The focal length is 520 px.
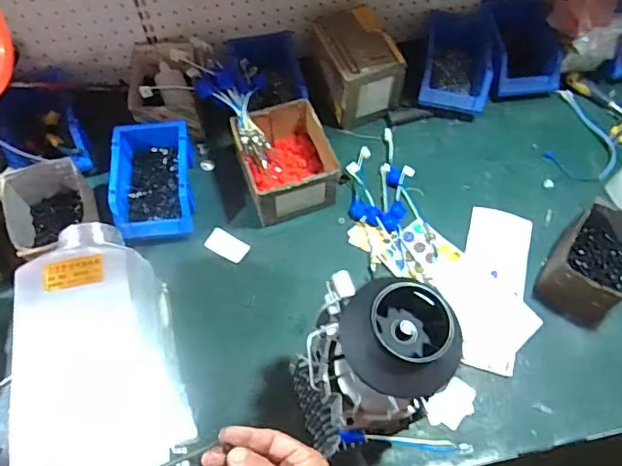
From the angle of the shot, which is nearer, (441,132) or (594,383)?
(594,383)

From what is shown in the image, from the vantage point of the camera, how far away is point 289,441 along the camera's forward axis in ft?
1.51

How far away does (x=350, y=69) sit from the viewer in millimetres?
820

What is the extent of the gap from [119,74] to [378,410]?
747 mm

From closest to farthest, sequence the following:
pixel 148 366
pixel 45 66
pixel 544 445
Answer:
pixel 148 366, pixel 544 445, pixel 45 66

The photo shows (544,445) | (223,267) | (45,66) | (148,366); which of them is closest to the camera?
(148,366)

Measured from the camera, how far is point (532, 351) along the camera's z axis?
751 mm

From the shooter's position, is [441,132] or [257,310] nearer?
[257,310]

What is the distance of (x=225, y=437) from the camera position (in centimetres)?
46.0

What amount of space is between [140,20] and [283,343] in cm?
56.9

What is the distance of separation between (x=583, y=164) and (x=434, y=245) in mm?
310

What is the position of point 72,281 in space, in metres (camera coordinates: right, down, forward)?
(-0.265, 0.054, 0.580)

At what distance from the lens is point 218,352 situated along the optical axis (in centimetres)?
75.1

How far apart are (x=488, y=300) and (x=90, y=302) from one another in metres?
0.55

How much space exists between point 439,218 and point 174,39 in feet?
1.78

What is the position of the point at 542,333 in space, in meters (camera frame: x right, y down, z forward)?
(0.340, 0.148, 0.757)

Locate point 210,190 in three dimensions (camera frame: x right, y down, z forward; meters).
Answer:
(-0.171, -0.071, 0.883)

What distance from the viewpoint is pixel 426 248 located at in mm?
825

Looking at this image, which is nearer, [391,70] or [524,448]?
[524,448]

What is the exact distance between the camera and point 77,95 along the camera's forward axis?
0.88 meters

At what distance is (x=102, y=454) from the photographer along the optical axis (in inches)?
20.97

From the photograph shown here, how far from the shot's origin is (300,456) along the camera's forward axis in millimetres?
453

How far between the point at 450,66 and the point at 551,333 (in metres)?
0.53
